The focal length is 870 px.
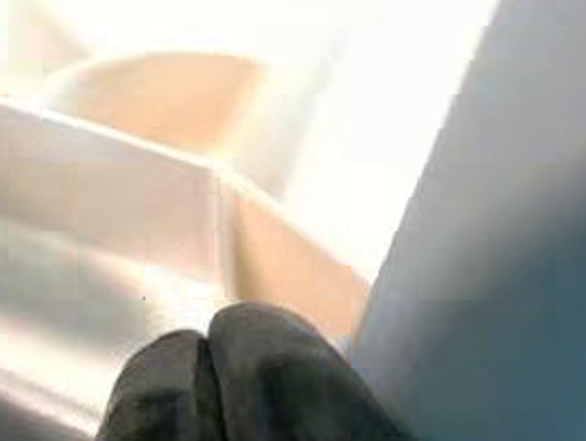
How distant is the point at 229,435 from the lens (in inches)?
2.74

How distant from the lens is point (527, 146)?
7.1cm

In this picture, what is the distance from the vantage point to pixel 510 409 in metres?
0.079

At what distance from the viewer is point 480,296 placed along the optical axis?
3.00 inches

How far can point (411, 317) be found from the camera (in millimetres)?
81

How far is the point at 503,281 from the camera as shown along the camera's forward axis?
75 millimetres

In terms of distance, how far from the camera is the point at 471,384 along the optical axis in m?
0.079

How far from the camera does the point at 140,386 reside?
0.074 meters

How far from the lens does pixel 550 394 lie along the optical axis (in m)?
0.078

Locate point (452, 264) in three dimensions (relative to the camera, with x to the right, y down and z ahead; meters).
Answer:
(0.013, 0.004, 0.077)
